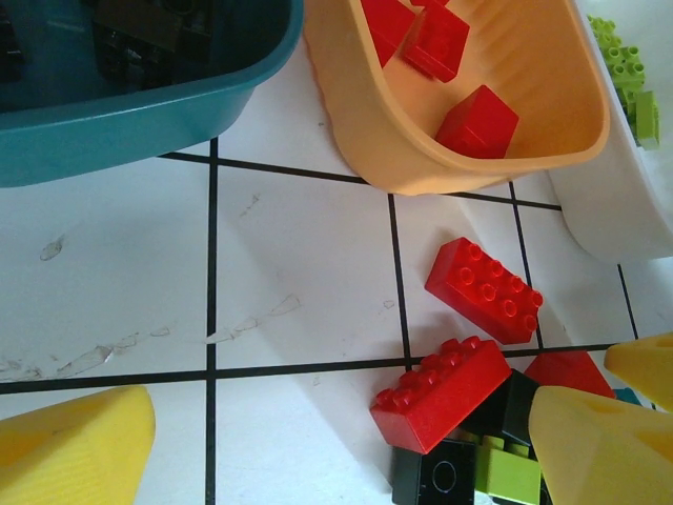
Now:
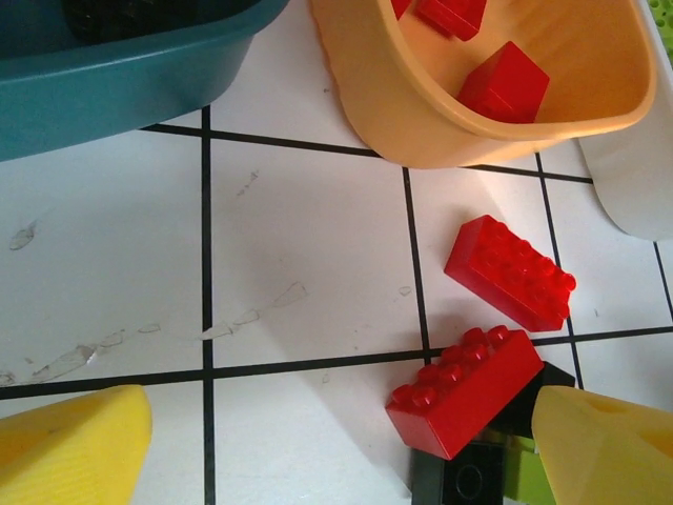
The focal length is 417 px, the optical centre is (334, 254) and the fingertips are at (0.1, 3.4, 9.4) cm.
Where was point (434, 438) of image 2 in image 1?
[413, 435]
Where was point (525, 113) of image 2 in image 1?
[496, 148]
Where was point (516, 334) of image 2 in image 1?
[488, 343]
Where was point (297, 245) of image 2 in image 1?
[292, 261]
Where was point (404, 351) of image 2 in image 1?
[387, 358]
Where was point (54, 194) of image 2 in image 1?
[80, 211]
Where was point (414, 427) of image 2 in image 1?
[395, 426]
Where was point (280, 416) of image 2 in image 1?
[274, 414]
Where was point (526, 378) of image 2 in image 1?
[495, 383]
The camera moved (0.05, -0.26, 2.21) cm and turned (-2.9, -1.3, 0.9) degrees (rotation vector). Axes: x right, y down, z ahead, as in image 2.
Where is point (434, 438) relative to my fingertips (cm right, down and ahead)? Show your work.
Same point in image 1: (413, 435)
Lens distortion: small
Without the rotation = (413, 435) rotated by (2.9, 1.3, -0.9) degrees = (424, 410)
Disparity in y = 410 - 438 = -28 px
Pixels from centre = 410 - 254 = 156 px
Depth = (focal length * move down - pixels from centre * move ahead) / disparity = (417 * (-0.26) - 156 * 2.21) / (-28) = (-108.42 - 344.76) / (-28) = -453.18 / (-28) = 16.2 cm
Right of the camera = (x - centre x) * depth / focal length = (434 - 334) * 16.2 / 417 = 3.9 cm
Down from the camera = (y - centre y) * depth / focal length = (438 - 254) * 16.2 / 417 = 7.1 cm
Offset = (right, down, depth) - fingertips = (3.9, 7.1, 16.2) - (0.1, 3.4, 9.4) = (3.8, 3.7, 6.8) cm
Between the fingers? no
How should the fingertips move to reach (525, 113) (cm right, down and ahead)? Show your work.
Same point in image 1: (496, 148)
Lens distortion: small
Without the rotation = (496, 148) rotated by (2.9, 1.3, -0.9) degrees = (508, 121)
Disparity in x = 508 - 525 = -17 px
Pixels from centre = 508 - 334 = 174 px
Depth = (focal length * move right - pixels from centre * move ahead) / disparity = (417 * 0.05 - 174 * 2.21) / (-17) = (20.85 - 384.54) / (-17) = -363.69 / (-17) = 21.4 cm
Right of the camera = (x - centre x) * depth / focal length = (525 - 334) * 21.4 / 417 = 9.8 cm
Down from the camera = (y - centre y) * depth / focal length = (113 - 254) * 21.4 / 417 = -7.2 cm
Offset = (right, down, depth) - fingertips = (9.8, -7.2, 21.4) - (0.1, 3.4, 9.4) = (9.7, -10.6, 12.0) cm
Between the fingers? no
